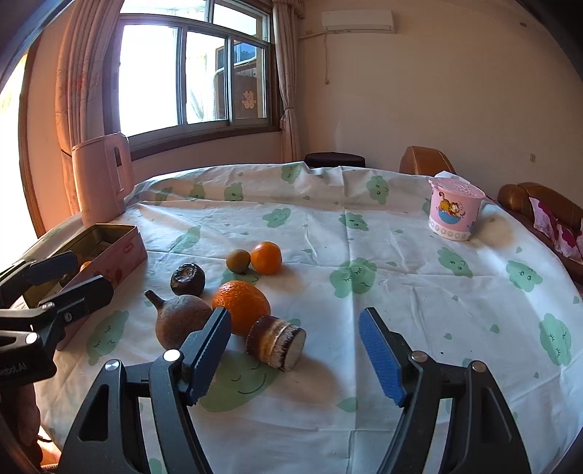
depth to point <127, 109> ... 34 inches
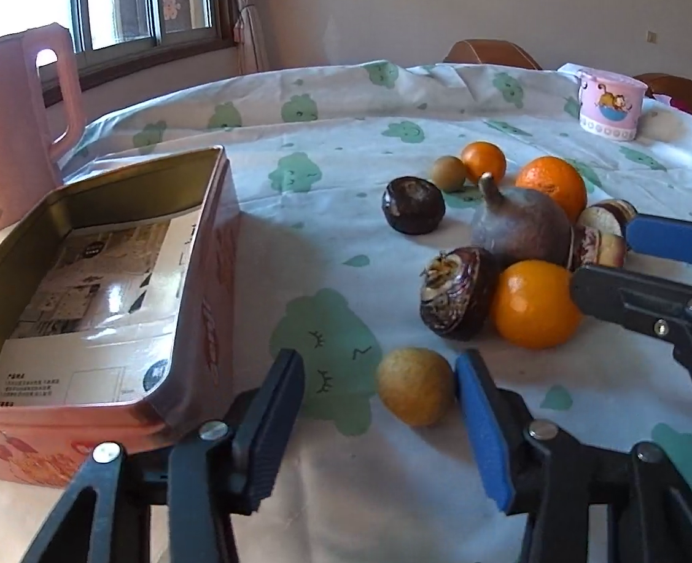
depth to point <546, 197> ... 6 inches
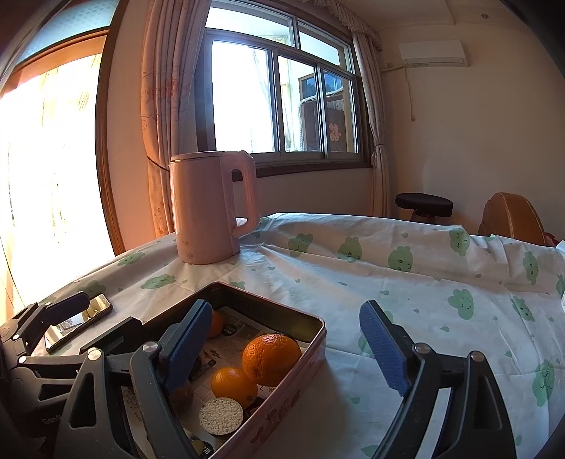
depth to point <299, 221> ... 17 inches
